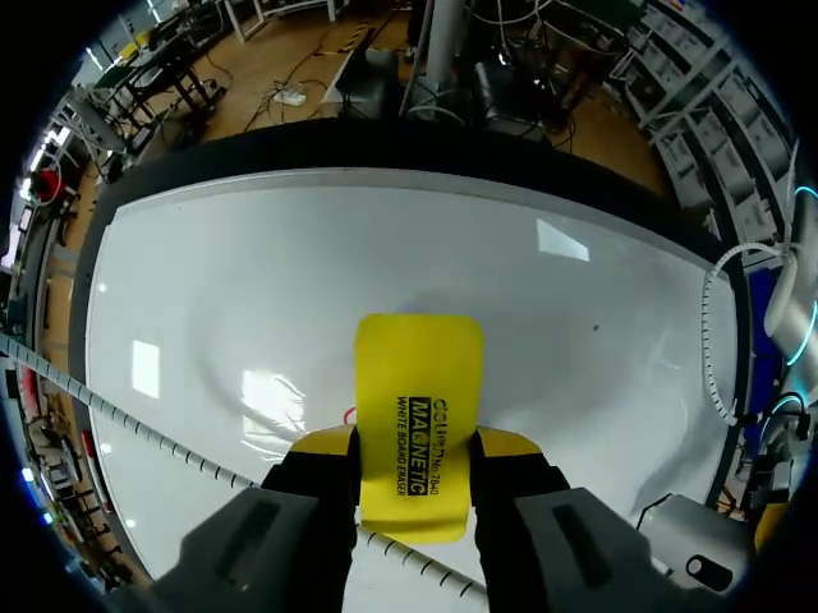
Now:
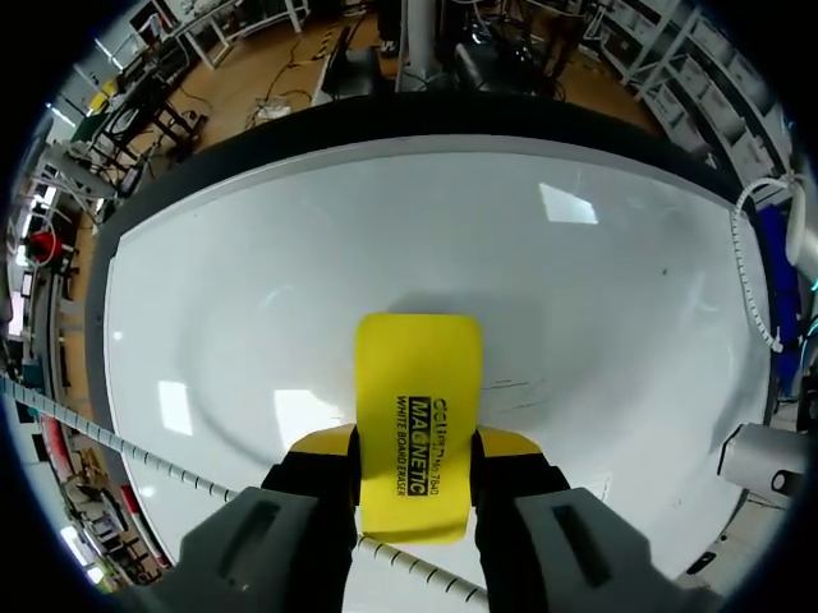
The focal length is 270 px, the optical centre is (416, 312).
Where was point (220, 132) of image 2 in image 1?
[235, 107]
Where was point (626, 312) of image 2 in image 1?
[541, 357]
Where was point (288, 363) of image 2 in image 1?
[241, 353]
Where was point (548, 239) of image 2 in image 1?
[469, 282]
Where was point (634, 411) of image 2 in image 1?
hidden
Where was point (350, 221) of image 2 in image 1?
[303, 246]
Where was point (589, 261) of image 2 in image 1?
[508, 306]
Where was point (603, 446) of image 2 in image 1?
hidden
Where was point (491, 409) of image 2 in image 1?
hidden
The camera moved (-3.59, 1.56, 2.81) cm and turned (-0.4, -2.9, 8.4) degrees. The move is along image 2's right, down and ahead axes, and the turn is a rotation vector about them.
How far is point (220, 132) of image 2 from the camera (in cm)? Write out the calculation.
Same point in image 1: (235, 107)
Lens distortion: too large to triangulate
Depth ≈ 106.0 cm
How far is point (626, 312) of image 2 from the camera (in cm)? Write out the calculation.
Same point in image 1: (541, 357)
Lens distortion: too large to triangulate
Depth ≈ 12.7 cm
